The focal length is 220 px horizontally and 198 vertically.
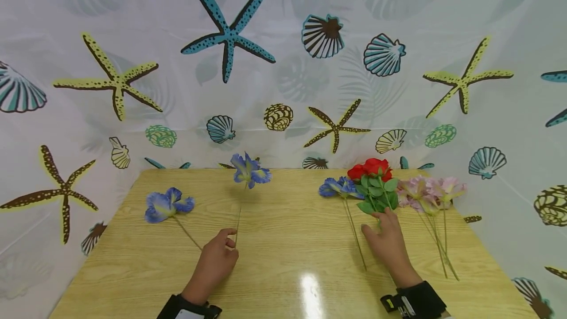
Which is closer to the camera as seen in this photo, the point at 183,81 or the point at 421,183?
the point at 183,81

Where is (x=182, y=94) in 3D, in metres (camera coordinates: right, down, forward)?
(-0.256, -0.185, 0.572)

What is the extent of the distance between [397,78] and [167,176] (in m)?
0.736

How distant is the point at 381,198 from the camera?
65.0 cm

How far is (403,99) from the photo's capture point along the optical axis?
0.593 meters

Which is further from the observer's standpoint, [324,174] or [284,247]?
[324,174]

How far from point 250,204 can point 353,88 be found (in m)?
0.452

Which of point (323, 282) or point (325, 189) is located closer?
point (323, 282)

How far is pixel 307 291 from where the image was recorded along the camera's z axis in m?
0.481

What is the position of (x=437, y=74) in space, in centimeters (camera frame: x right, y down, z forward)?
(37.9, -22.9, 54.3)

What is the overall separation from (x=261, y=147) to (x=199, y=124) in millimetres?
200

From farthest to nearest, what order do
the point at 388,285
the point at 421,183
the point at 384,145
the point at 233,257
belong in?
the point at 384,145 > the point at 421,183 > the point at 388,285 > the point at 233,257

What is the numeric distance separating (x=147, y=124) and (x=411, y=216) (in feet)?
2.641

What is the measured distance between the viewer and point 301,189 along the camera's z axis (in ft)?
2.340

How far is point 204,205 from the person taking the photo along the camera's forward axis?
64.6cm

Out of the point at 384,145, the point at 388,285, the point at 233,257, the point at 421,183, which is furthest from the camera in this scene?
the point at 384,145

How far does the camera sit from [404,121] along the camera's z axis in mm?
643

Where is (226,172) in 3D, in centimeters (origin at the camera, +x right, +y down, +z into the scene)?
(-19.0, 4.9, 75.9)

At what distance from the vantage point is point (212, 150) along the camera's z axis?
71.4 centimetres

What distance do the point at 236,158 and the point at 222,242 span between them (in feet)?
0.736

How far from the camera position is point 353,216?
0.640 m

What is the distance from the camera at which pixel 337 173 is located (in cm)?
78.4

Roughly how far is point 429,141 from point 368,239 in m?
0.442
